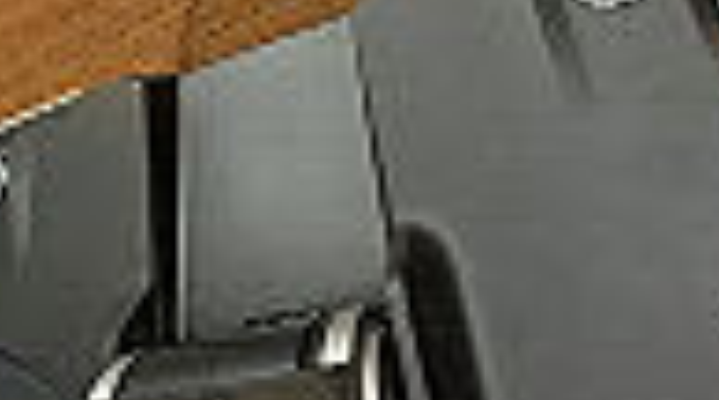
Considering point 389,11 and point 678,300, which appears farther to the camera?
point 389,11

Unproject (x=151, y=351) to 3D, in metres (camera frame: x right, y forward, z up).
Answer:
(-0.125, 0.403, -0.091)

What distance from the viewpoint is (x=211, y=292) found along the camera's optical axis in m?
0.509

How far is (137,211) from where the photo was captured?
0.521 meters

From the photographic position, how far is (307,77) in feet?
1.667

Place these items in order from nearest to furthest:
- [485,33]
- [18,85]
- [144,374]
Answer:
[144,374]
[485,33]
[18,85]

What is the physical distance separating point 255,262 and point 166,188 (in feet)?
0.332

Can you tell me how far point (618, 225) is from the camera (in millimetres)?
410

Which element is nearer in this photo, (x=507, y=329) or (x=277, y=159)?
(x=507, y=329)

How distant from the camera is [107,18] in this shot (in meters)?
0.881

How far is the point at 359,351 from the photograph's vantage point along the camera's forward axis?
13.83 inches

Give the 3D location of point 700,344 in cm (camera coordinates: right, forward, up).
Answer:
(18.9, 39.0, -8.0)

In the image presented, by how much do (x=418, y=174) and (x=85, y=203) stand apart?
0.282 meters

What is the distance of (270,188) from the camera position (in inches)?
20.00

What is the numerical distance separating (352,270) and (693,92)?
0.241 metres

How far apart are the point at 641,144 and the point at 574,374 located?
0.143 meters

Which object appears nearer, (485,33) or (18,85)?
(485,33)

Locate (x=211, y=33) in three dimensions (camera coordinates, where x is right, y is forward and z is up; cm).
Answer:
(-19.0, 83.7, 21.4)

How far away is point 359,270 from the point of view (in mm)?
464

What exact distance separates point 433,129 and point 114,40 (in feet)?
1.979

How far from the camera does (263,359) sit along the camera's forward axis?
1.184 ft

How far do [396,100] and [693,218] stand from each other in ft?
0.644

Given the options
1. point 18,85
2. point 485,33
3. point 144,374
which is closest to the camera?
point 144,374
